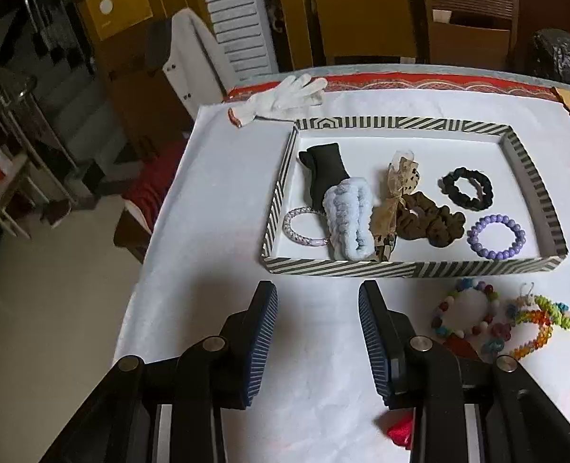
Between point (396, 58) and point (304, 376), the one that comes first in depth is point (304, 376).
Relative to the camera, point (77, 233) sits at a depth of 1.630 m.
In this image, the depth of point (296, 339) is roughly 0.263 m.
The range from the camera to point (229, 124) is 0.493 m.
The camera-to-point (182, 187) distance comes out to 0.425 m.
